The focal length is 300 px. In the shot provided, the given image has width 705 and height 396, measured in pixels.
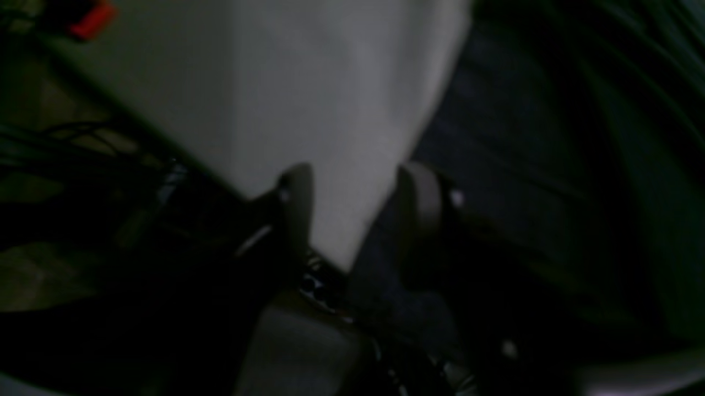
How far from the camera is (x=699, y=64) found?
216 mm

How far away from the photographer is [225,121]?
0.625 feet

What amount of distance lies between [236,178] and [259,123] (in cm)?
3.8

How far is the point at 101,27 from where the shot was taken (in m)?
0.20

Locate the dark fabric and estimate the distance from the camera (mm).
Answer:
(523, 165), 204 mm

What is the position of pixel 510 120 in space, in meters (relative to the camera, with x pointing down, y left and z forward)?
(-0.056, -0.105, 0.205)

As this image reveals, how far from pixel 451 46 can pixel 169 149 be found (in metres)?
0.20

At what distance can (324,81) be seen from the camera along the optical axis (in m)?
0.20

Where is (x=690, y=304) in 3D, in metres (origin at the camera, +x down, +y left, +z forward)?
(0.069, -0.221, 0.194)

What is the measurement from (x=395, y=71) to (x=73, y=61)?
210 millimetres

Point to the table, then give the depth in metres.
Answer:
(330, 82), 0.198 metres

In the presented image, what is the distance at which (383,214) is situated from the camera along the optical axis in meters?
0.19

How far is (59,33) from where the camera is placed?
18.9cm

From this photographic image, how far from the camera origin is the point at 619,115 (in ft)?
0.68

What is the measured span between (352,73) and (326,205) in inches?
3.55

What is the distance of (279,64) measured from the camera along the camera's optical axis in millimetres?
197
